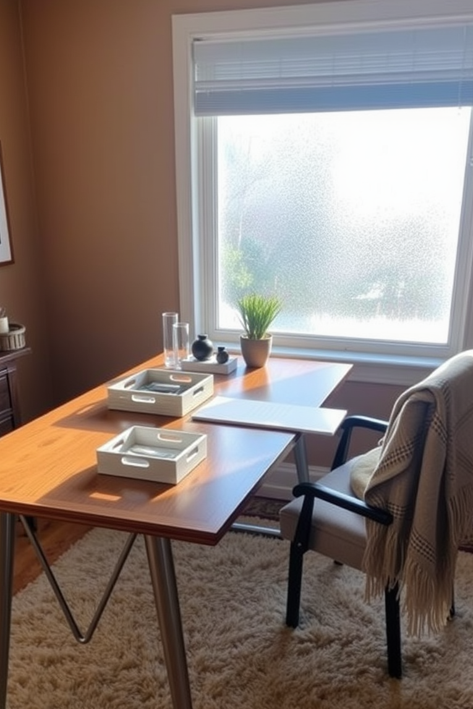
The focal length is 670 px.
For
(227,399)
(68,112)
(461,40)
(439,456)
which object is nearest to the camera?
(439,456)

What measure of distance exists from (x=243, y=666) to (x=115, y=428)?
843 mm

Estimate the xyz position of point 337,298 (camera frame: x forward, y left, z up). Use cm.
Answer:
(309, -46, 25)

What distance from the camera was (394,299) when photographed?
3.02 metres

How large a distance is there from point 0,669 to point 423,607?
112 cm

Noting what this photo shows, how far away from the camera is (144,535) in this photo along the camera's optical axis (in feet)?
4.54

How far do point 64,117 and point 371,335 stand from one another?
1.74 meters

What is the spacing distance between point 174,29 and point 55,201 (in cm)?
96

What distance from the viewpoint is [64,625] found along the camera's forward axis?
2214 millimetres

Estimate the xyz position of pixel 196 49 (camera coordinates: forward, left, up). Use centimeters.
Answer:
(294, 17, 130)

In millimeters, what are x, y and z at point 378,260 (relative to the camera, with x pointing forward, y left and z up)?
(2993, -627, 412)

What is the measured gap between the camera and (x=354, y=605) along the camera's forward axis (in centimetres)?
231

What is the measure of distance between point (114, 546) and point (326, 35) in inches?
88.3

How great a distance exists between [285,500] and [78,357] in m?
1.28

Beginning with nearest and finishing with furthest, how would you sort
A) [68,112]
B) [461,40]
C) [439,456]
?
[439,456], [461,40], [68,112]

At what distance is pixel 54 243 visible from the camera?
3.35m

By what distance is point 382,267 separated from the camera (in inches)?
118

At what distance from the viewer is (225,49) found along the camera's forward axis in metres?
2.91

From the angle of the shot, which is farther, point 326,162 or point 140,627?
point 326,162

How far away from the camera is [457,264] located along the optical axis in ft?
9.35

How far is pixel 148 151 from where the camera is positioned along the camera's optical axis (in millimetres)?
3084

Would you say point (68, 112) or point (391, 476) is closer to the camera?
point (391, 476)

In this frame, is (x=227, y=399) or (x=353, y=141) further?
(x=353, y=141)
